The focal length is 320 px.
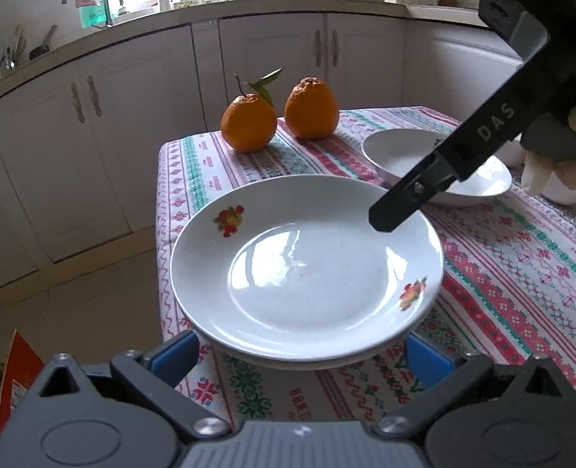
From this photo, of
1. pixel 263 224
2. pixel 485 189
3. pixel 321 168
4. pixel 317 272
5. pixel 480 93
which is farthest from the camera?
pixel 480 93

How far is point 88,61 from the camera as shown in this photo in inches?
28.35

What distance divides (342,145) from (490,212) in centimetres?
22.5

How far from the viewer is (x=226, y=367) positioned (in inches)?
6.77

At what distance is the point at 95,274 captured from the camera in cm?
111.7

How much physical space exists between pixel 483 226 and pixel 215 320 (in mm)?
262

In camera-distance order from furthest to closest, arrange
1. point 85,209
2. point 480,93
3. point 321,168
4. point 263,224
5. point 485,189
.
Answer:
point 85,209 > point 480,93 > point 321,168 > point 485,189 > point 263,224

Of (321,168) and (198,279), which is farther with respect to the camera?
(321,168)

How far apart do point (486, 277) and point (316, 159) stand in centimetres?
25.5

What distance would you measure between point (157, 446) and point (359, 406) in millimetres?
131

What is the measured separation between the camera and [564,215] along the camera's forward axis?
281 millimetres

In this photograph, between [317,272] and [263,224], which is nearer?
[317,272]

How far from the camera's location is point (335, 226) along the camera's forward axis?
10.07 inches

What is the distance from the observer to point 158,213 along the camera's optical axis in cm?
33.0

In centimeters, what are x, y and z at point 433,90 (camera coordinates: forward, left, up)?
(106.1, -56.2, 58.1)

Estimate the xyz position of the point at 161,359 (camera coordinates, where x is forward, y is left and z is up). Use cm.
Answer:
(10.0, 4.6, -4.4)

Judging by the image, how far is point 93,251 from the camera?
107.6 cm

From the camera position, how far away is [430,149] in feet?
1.285

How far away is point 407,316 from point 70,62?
1.082 m

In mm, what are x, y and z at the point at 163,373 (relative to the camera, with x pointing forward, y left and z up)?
(99, 45, -49)

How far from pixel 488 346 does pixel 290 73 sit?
1.082 meters

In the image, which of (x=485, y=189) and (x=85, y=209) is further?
(x=85, y=209)

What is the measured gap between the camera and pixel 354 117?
0.555m
